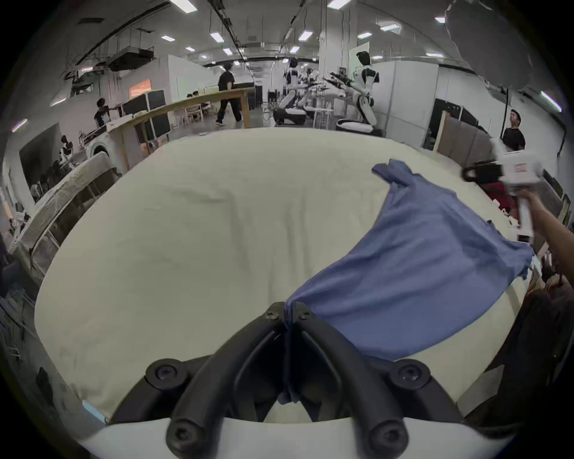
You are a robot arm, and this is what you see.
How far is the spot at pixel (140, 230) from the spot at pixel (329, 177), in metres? Roughly 0.453 m.
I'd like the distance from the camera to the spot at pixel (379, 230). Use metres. Roughly 0.262 m.
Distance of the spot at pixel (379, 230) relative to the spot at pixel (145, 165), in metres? Roughly 0.938 m.
